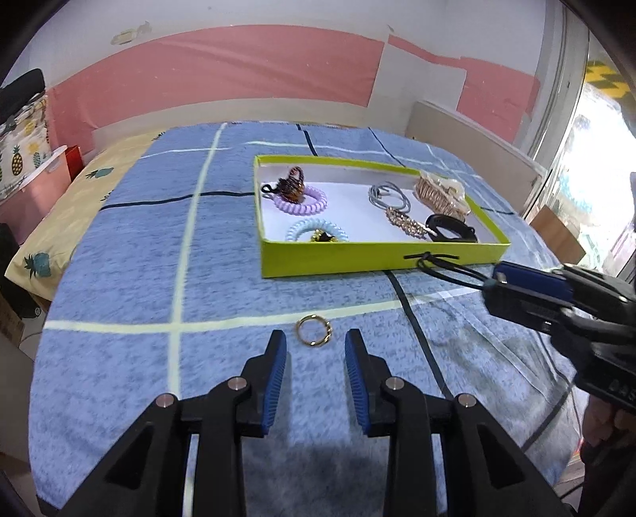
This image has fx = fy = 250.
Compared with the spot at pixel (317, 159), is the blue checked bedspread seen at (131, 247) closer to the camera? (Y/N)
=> Y.
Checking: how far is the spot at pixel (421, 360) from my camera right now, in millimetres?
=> 144mm.
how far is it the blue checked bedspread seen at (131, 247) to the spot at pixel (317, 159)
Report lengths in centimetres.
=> 21.7cm.
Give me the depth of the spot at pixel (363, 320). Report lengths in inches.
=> 6.3in.
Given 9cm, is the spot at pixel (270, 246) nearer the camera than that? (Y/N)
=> N.
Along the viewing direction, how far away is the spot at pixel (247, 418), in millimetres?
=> 64mm.
